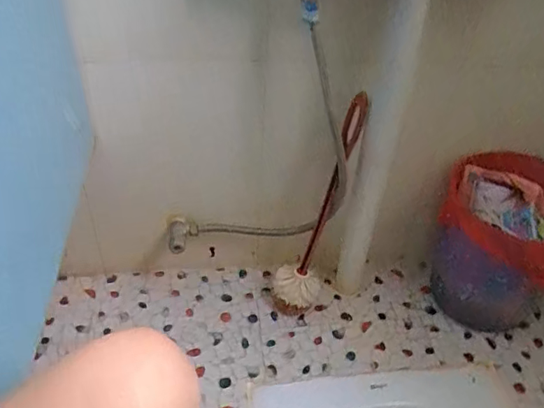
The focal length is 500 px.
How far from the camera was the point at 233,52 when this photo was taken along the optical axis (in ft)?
2.21

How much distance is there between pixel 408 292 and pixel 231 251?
34.1 cm

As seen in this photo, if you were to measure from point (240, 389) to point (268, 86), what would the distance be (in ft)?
1.58

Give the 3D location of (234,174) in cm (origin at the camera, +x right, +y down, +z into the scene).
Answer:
(-7.6, -6.0, 101.6)

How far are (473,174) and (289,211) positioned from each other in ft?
1.30

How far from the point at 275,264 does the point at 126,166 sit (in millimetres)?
363

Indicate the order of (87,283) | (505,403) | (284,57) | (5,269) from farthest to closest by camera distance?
(87,283) → (505,403) → (284,57) → (5,269)

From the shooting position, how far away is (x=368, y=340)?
0.86m

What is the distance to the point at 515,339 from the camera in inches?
33.86

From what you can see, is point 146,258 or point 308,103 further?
point 146,258

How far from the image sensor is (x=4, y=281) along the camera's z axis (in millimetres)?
590

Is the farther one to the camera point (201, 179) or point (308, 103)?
point (201, 179)

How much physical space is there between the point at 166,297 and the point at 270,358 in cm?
23.0

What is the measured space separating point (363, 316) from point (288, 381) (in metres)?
0.18

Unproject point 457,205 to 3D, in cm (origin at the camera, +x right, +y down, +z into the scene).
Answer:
(33.1, 0.2, 89.1)

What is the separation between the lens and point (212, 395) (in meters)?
0.78

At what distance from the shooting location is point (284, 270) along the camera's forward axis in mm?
894

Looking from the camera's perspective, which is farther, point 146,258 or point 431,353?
point 146,258

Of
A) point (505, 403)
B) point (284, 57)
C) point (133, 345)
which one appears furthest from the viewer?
point (505, 403)

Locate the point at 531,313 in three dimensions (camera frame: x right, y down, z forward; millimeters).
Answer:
(460, 194, 889)

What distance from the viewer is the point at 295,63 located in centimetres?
72.5

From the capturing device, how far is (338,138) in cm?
79.2

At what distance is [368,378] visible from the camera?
811 millimetres
